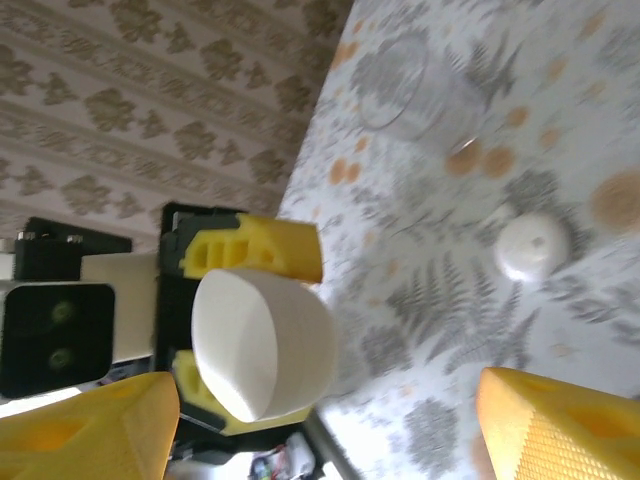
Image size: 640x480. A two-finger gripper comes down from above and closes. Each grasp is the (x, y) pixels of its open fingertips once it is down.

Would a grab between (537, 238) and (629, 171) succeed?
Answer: No

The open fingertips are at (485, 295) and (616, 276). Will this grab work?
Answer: No

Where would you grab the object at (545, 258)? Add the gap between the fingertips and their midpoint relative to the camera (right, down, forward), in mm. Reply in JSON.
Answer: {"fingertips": [[515, 294], [560, 203]], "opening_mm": 71, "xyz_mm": [154, 7, 279]}

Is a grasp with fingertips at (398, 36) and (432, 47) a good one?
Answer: No

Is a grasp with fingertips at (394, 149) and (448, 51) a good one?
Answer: Yes

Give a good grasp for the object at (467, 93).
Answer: [[383, 141], [443, 51]]

